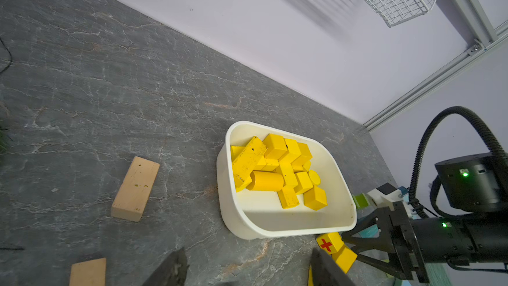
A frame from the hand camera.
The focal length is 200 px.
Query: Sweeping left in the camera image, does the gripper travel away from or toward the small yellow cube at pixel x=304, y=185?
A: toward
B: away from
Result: B
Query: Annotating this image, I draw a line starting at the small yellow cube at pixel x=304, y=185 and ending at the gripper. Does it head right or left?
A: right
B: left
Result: B
